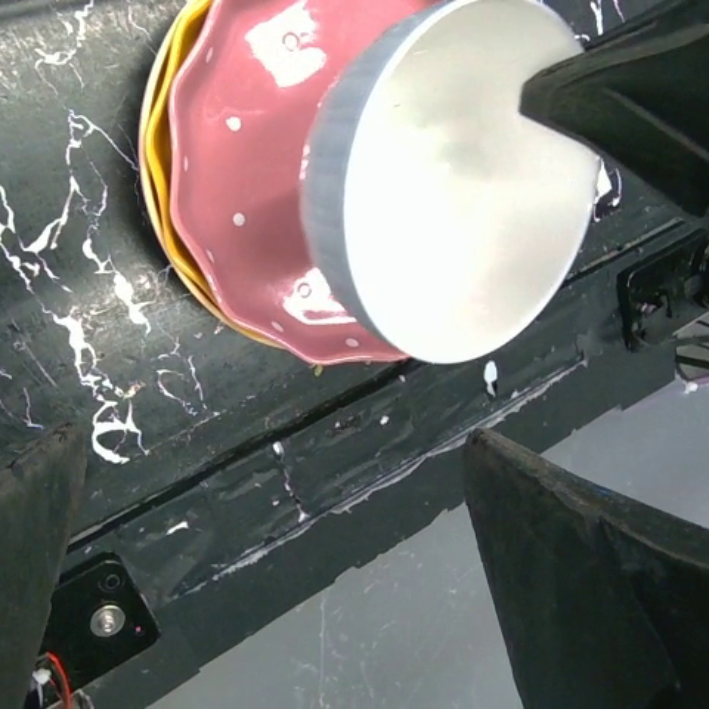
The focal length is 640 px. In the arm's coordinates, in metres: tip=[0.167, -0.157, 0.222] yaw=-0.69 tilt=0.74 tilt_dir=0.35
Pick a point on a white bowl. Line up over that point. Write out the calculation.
White bowl: at (446, 188)
Spot straight below the gripper: (107, 300)
Error right in the image ~ 0.113 m
Error up in the image ~ 0.057 m
Image right, in the arm's axes = (cos(yaw), sin(yaw)) = (cos(-0.69), sin(-0.69)) = (0.771, -0.637)
Image up, in the arm's axes = (-sin(yaw), cos(yaw)) = (0.637, 0.771)
Move = error right * image right + error up * image up = 0.113 * (0.771, -0.637) + 0.057 * (0.637, 0.771) = (0.123, -0.028) m
Goal = tip + move = (0.167, -0.157) + (0.123, -0.028) = (0.290, -0.185) m
Length of the move = sqrt(0.123**2 + (-0.028)**2) = 0.126 m
Lined up already (within 0.02 m)? 0.126 >= 0.02, so no
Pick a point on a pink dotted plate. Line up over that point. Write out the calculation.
Pink dotted plate: at (276, 48)
Spot straight below the gripper: (107, 300)
Error right in the image ~ 0.075 m
Error up in the image ~ 0.119 m
Image right, in the arm's axes = (cos(yaw), sin(yaw)) = (cos(-0.69), sin(-0.69)) = (0.771, -0.637)
Image up, in the arm's axes = (-sin(yaw), cos(yaw)) = (0.637, 0.771)
Move = error right * image right + error up * image up = 0.075 * (0.771, -0.637) + 0.119 * (0.637, 0.771) = (0.134, 0.044) m
Goal = tip + move = (0.167, -0.157) + (0.134, 0.044) = (0.301, -0.113) m
Length of the move = sqrt(0.134**2 + 0.044**2) = 0.141 m
Lined up already (within 0.02 m)? 0.141 >= 0.02, so no
